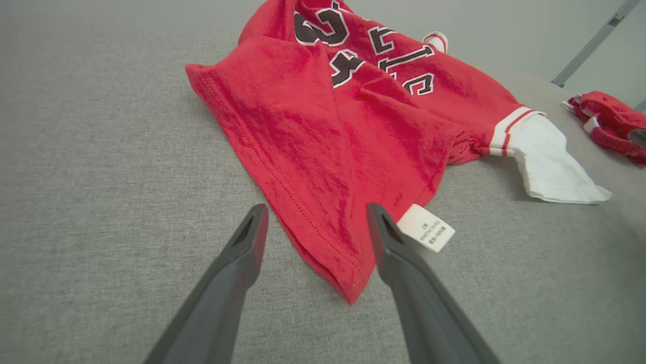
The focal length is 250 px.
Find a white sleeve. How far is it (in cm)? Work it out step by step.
Position in the image: (557, 180)
Endpoints: (515, 126), (577, 203)
Size in pixels = √((577 - 515)² + (203 - 126)²) = 99 px
Real size ≈ 9.5 cm
Distance from the camera = focal length · real size / size in pixels = 250 · 9.5 / 99 = 24.0 cm
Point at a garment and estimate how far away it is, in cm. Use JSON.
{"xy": [348, 109], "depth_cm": 22.6}
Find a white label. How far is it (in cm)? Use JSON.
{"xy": [420, 224], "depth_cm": 15.7}
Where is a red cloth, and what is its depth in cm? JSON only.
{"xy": [595, 105], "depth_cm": 34.6}
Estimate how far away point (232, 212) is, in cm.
15.0
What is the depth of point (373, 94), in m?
0.232
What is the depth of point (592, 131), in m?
0.333
